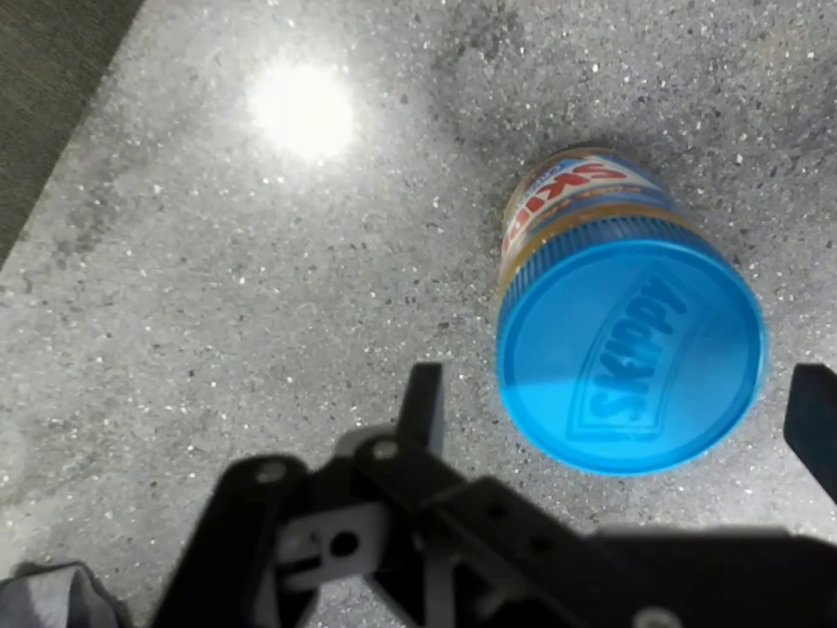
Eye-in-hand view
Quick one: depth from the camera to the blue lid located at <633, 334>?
16.3 cm
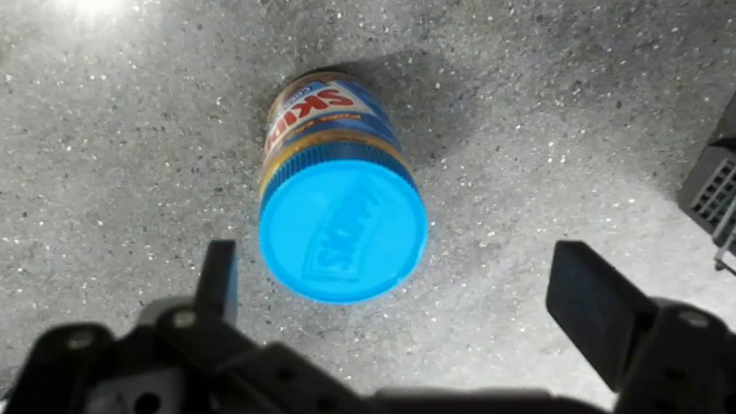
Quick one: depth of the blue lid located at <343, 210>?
23.7 cm
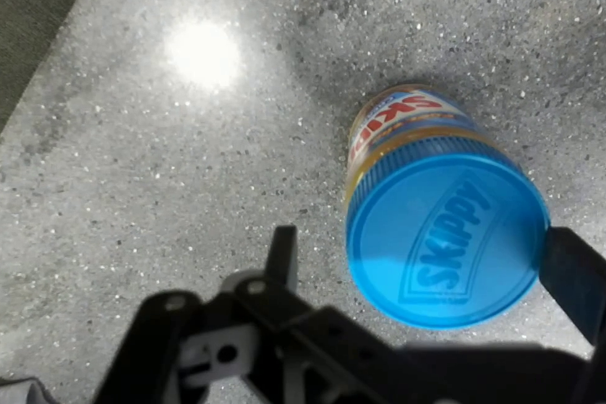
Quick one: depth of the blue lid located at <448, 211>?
15.3 cm
